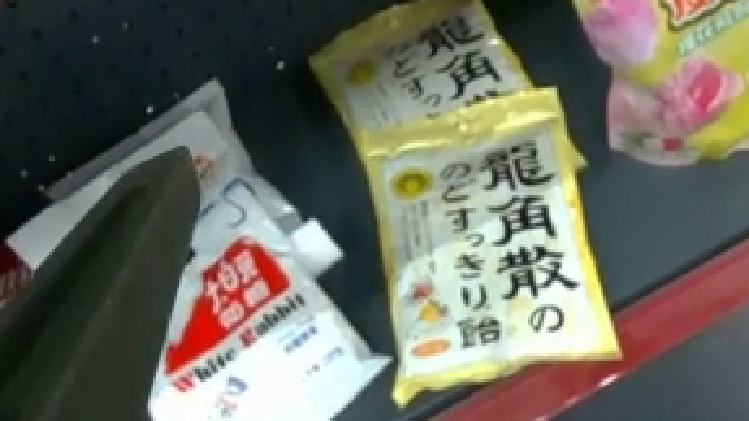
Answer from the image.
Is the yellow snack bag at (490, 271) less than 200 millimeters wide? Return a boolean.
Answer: true
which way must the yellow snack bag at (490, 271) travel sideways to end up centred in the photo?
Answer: left
